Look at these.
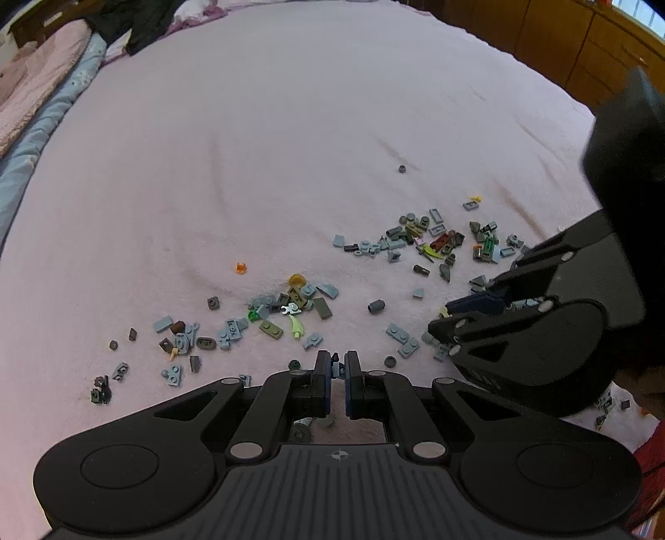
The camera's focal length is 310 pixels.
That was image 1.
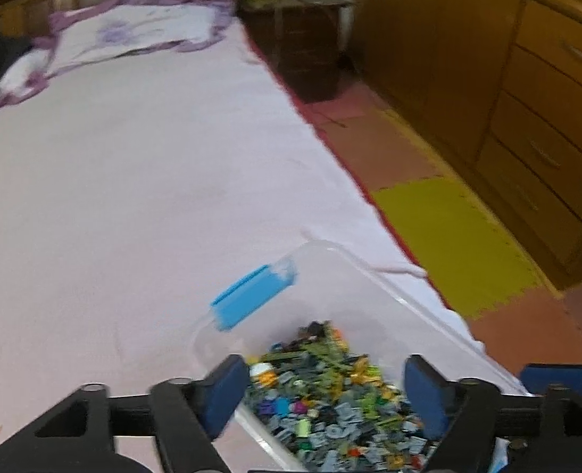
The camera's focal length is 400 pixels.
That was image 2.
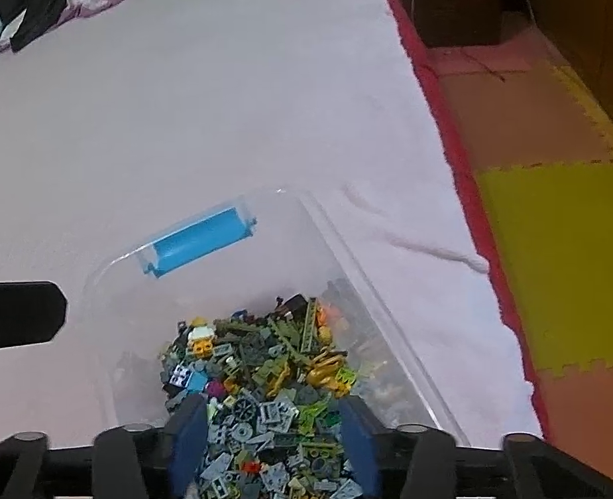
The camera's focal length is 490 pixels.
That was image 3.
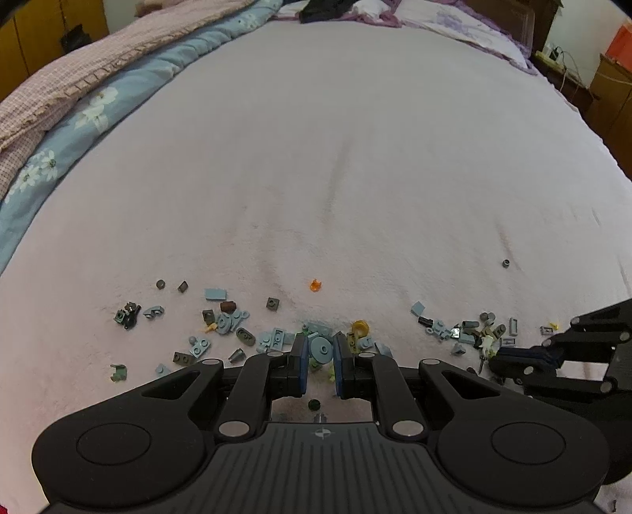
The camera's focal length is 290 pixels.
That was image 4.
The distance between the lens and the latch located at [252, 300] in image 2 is four hundred millimetres.
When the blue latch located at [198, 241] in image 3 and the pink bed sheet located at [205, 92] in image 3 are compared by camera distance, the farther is the pink bed sheet.
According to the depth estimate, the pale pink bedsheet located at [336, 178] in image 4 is three hundred four millimetres from the camera.
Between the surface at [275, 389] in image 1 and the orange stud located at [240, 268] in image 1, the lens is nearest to the surface at [275, 389] in image 1.
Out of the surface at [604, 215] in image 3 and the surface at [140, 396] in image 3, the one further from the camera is the surface at [604, 215] in image 3.
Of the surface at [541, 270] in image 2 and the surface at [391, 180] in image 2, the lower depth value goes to the surface at [541, 270] in image 2.
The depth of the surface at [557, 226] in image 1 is two hundred eighty-six millimetres.
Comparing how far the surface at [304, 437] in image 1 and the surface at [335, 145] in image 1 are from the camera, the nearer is the surface at [304, 437] in image 1.
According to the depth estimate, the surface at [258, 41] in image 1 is five hundred seventy-one millimetres from the camera.
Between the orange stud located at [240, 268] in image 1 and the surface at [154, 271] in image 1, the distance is eighty-six millimetres.
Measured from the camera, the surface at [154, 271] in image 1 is two hundred forty-two millimetres away.
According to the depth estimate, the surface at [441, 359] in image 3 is four hundred twenty-one millimetres from the camera.
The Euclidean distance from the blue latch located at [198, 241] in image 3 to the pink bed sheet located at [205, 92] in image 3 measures four hundred eighty-one millimetres.
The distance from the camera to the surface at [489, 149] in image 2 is one thousand two hundred fifty-eight millimetres.
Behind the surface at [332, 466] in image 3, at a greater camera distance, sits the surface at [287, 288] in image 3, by one hundred thirty-three millimetres.
